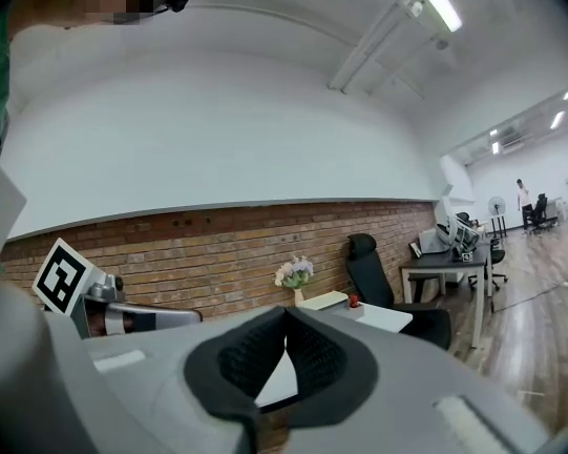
please estimate depth for point (380, 204)
(in feet) A rough figure will do. Reply in plain English.
5 feet.
Which one is less deep in the scene, point (332, 108) or point (425, 174)? Reply in plain English.
Point (332, 108) is closest.
Distance of point (314, 201) from the lens (feet)? A rough figure will do. Reply in plain English.
About 4 feet.
Depth estimate for point (270, 164), please. (in feet) A rough figure will do. Reply in plain English.
Estimated at 3 feet.
